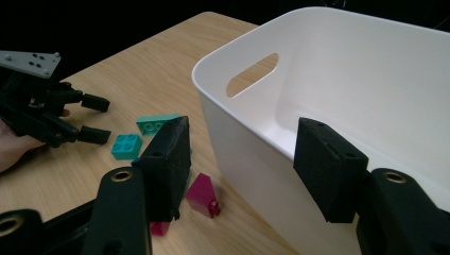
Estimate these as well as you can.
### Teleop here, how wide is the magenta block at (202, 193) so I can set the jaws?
Probably around 0.031 m.

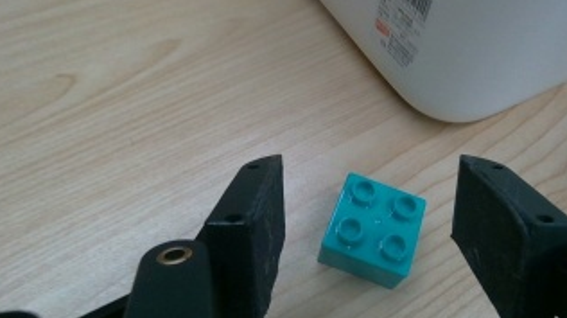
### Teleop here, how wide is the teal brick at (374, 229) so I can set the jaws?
Probably around 0.032 m.

